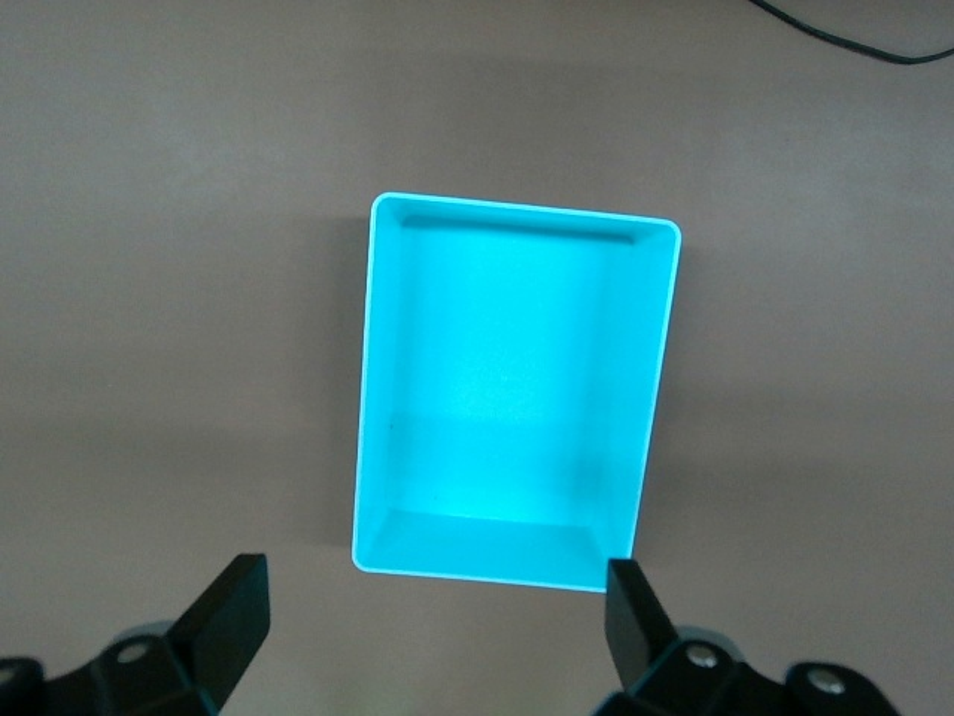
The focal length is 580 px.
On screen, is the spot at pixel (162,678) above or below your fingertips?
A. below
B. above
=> A
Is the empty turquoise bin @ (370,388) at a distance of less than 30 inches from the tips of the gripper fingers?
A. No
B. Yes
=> B
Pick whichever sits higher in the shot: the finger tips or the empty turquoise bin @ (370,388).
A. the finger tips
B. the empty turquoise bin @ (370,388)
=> B
